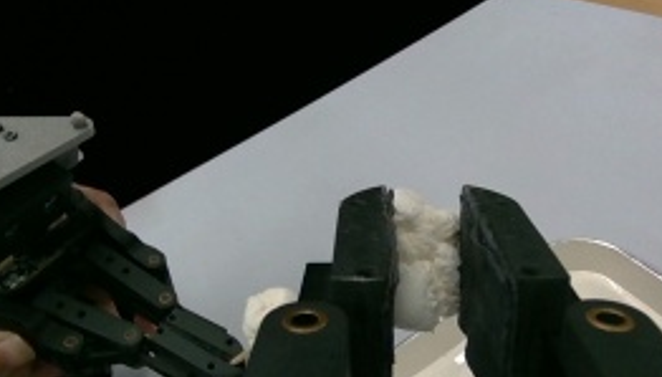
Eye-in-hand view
Query: I'm trying to figure out if the point at (622, 92) or the point at (541, 201) is closer to the camera. Which?
Result: the point at (541, 201)
Query: I'm trying to figure out if the point at (31, 352) or the point at (632, 21) is closer to the camera. Which?
Result: the point at (31, 352)
Query: I'm trying to figure out if the point at (504, 165) or the point at (544, 18) is closer to the camera. Which?
Result: the point at (504, 165)
Query: Would you say the point at (587, 16) lies more than 0.9 m from where the camera is? True or false?
Result: false
Query: So how far is the point at (622, 92) from the point at (632, 21)?
Result: around 0.109 m
